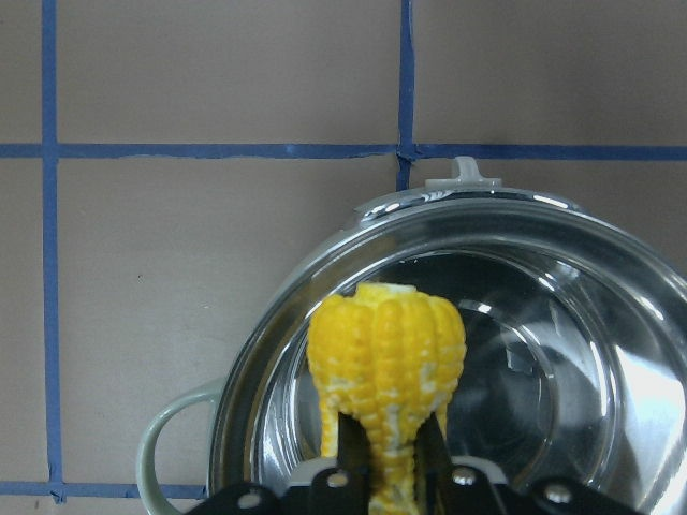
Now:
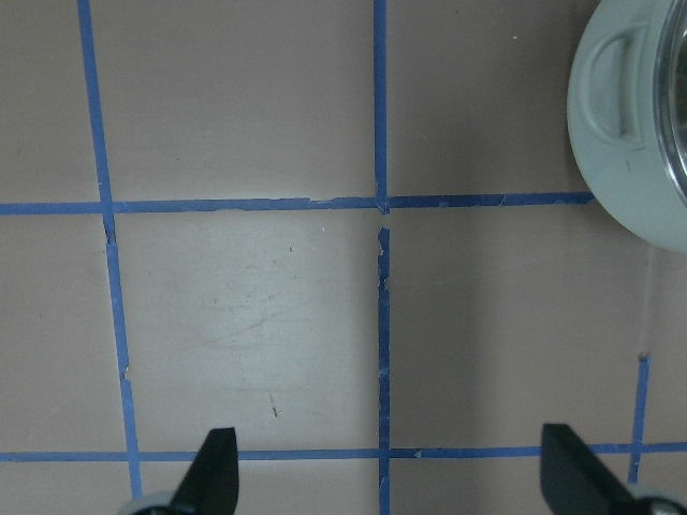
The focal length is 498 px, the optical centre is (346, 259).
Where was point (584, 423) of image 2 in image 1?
out of view
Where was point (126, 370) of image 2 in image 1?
out of view
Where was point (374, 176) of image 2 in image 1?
[47, 457]
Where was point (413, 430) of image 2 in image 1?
out of view
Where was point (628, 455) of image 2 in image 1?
out of view
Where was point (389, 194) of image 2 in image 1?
[65, 478]
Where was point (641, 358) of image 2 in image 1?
out of view
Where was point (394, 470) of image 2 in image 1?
out of view
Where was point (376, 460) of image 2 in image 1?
out of view
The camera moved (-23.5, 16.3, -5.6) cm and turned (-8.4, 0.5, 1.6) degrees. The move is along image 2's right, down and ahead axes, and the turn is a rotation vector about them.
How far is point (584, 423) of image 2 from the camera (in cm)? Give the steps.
Match in image 1: out of view, so can't triangulate
Depth by eye ≈ 46.5 cm
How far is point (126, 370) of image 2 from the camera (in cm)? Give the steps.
Match in image 1: out of view, so can't triangulate
Depth by eye ≈ 45.7 cm
